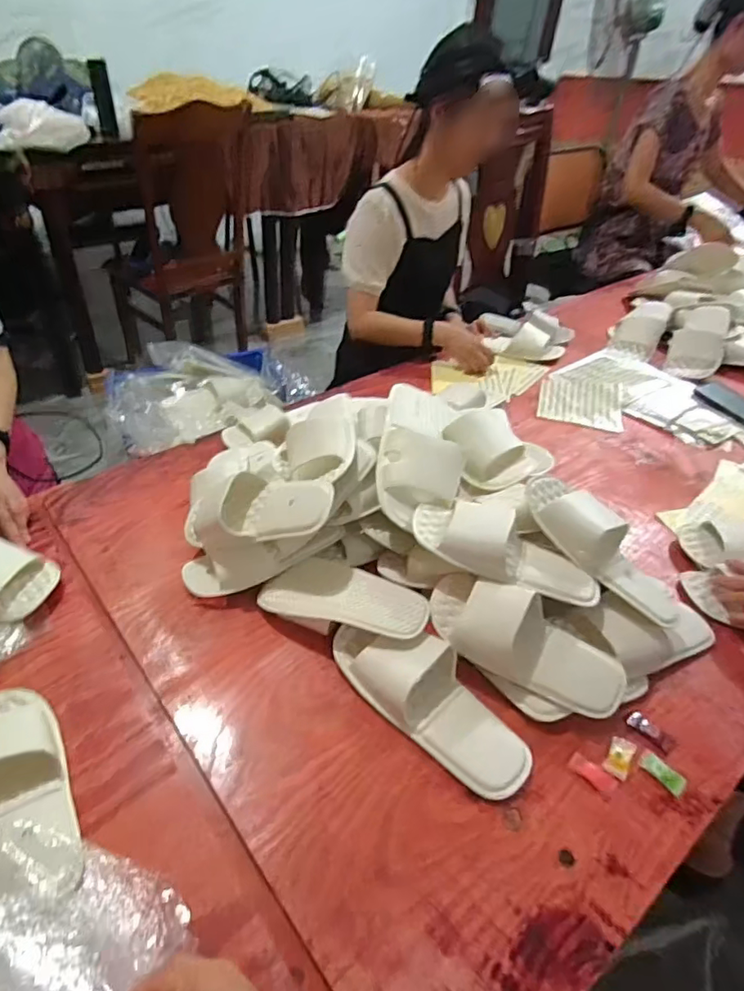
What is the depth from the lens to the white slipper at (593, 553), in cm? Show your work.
Edge pixels: (526, 485), (679, 604)
True size across the line of sight ≈ 24.0 cm
Apparent size = sqrt((679 - 526)^2 + (604 - 485)^2) = 194 px
Focal length ≈ 530 px
Depth = focal length * true size / apparent size = 530 * 24.0 / 194 = 65.6 cm
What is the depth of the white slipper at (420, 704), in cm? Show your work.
Edge pixels: (342, 626), (512, 796)
True size across the line of sight ≈ 27.4 cm
Apparent size = sqrt((512 - 342)^2 + (796 - 626)^2) = 240 px
Depth = focal length * true size / apparent size = 530 * 27.4 / 240 = 60.5 cm
